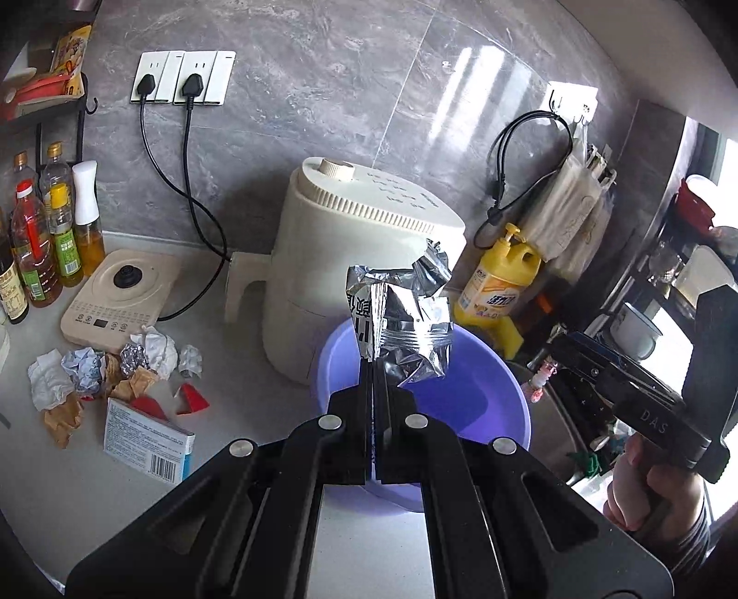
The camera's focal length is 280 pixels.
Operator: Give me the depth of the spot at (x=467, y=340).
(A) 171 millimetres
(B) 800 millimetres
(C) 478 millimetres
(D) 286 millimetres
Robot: D
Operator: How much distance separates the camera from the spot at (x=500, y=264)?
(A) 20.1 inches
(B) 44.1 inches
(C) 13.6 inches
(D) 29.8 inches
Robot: A
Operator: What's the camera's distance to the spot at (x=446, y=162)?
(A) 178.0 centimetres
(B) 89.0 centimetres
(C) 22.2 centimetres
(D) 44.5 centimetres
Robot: D
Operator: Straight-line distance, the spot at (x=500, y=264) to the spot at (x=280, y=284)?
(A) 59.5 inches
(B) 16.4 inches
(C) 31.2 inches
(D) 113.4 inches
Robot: B
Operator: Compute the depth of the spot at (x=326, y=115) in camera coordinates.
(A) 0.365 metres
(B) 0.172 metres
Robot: A
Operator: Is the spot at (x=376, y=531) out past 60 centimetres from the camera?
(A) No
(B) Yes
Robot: A
